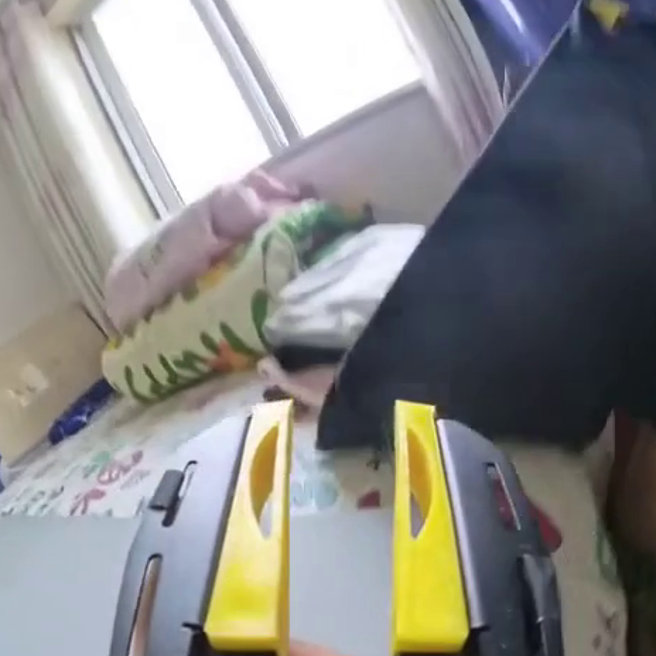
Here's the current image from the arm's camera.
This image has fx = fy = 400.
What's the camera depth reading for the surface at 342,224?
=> 1.40 meters
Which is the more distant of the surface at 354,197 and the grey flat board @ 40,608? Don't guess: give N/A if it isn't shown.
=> the surface at 354,197
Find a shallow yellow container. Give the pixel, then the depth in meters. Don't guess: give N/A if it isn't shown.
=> N/A
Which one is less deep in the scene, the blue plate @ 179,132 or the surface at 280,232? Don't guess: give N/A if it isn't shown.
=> N/A
